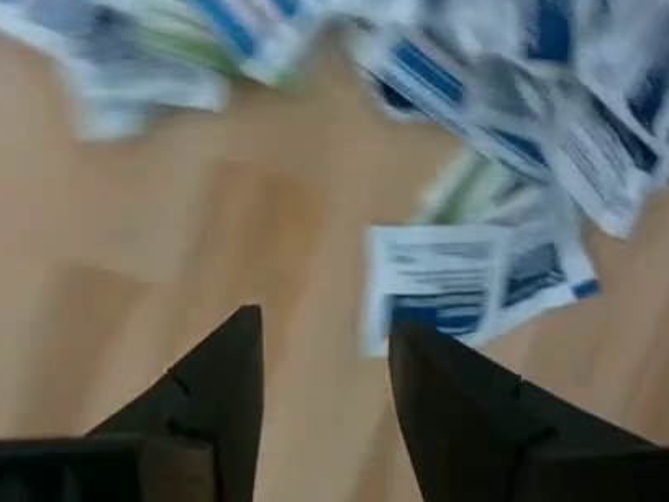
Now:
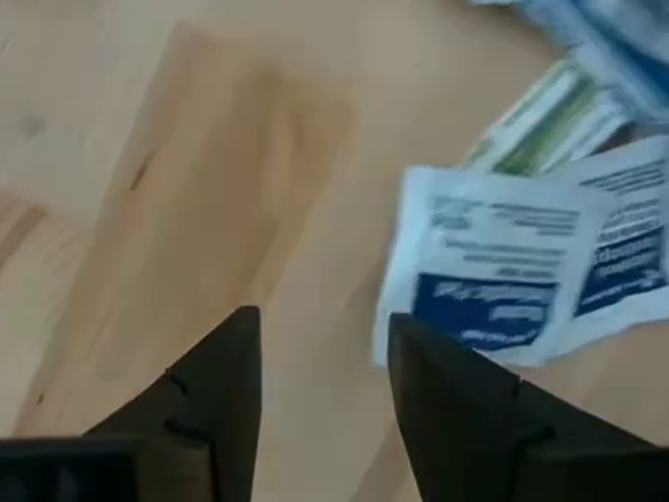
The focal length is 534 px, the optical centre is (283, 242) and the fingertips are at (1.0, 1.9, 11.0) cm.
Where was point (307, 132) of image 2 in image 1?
[301, 214]
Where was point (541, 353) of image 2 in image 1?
[484, 336]
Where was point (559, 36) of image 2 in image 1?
[459, 133]
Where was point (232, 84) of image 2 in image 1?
[251, 188]
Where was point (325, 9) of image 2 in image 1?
[305, 137]
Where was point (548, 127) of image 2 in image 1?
[463, 190]
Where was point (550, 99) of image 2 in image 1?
[462, 172]
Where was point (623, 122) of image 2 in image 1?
[511, 181]
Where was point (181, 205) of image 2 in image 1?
[227, 273]
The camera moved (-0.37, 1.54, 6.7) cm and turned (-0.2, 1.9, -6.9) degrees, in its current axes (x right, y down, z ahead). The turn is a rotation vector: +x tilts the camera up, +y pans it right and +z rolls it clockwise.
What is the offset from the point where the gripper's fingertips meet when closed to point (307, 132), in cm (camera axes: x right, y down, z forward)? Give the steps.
In image 1: (301, 214)
Lens distortion: small
Corrected for the turn = (301, 214) rotated by (0.2, -1.9, 6.9) degrees = (287, 213)
Shift in y = 213 - 132 = 81 px
Pixels from centre = 213 - 242 = -29 px
Depth = (focal length · move down - pixels from centre · move ahead) / shift = (534 · 1.54 - (-29) · 6.7) / 81 = (822.36 - (-194.3)) / 81 = 1016.66 / 81 = 12.6 cm
Right of the camera = (x - centre x) · depth / focal length = (307 - 283) · 12.6 / 534 = 0.6 cm
Down from the camera = (y - centre y) · depth / focal length = (132 - 242) · 12.6 / 534 = -2.6 cm
Offset = (right, down, depth) - fingertips = (0.6, -2.6, 12.6) - (1.0, 1.9, 11.0) = (-0.4, -4.5, 1.6) cm
Would closing now pinch that exact spot? no
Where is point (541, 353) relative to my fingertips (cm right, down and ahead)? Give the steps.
In image 1: (484, 336)
Lens distortion: small
Corrected for the turn = (484, 336) rotated by (0.2, -1.9, 6.9) degrees = (452, 355)
Shift in x = 452 - 541 = -89 px
Pixels from centre = 452 - 283 = 169 px
Depth = (focal length · move right - pixels from centre · move ahead) / shift = (534 · (-0.37) - 169 · 6.7) / (-89) = (-197.58 - 1132.3) / (-89) = -1329.88 / (-89) = 14.9 cm
Right of the camera = (x - centre x) · depth / focal length = (541 - 283) · 14.9 / 534 = 7.2 cm
Down from the camera = (y - centre y) · depth / focal length = (353 - 242) · 14.9 / 534 = 3.1 cm
Offset = (right, down, depth) - fingertips = (7.2, 3.1, 14.9) - (1.0, 1.9, 11.0) = (6.2, 1.2, 3.9) cm
Would closing now pinch that exact spot? no
